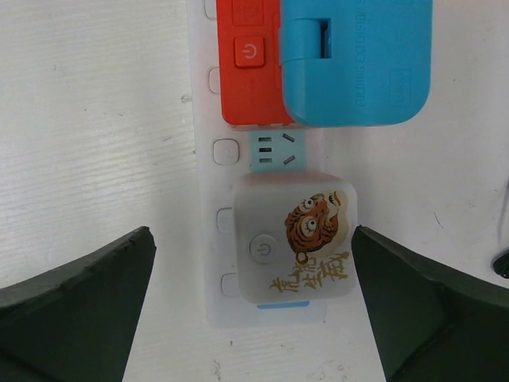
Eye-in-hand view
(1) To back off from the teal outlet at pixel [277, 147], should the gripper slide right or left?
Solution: left
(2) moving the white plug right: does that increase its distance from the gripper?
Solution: yes
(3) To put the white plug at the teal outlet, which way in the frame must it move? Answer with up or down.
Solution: up
